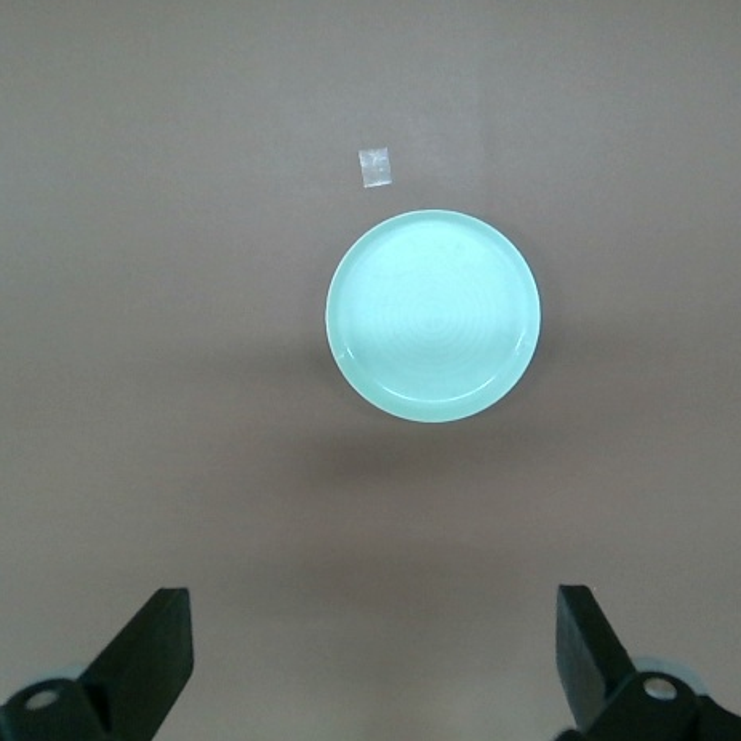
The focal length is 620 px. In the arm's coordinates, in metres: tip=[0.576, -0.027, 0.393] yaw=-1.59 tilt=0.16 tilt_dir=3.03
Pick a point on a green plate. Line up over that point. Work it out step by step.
Green plate: at (434, 317)
Spot straight below the gripper: (407, 327)
Error right in the image ≈ 0.024 m
Error up in the image ≈ 0.007 m
Image right, in the arm's axes = (cos(yaw), sin(yaw)) = (cos(-1.59), sin(-1.59)) = (-0.019, -1.000)
Image up, in the arm's axes = (-sin(yaw), cos(yaw)) = (1.000, -0.019)
Move = error right × image right + error up × image up = 0.024 × (-0.019, -1.000) + 0.007 × (1.000, -0.019) = (0.007, -0.024) m
New position = tip + move = (0.576, -0.027) + (0.007, -0.024) = (0.583, -0.051) m
Distance to move = √(0.007² + (-0.024)²) = 0.025 m
Lined up before the move (within 0.02 m)? 0.025 ≥ 0.02, so no
